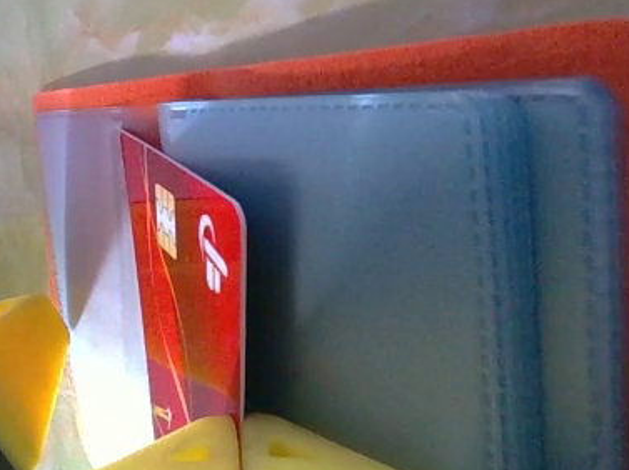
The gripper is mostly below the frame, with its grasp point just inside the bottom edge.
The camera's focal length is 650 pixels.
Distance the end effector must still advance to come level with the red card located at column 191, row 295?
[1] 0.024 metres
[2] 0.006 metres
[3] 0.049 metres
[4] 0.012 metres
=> 1
